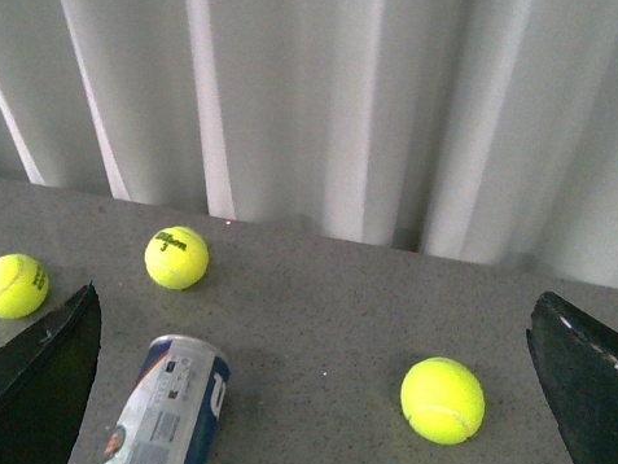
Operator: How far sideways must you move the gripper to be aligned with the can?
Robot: Roughly 3.2 inches left.
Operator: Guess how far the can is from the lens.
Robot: Roughly 15.0 inches from the viewpoint.
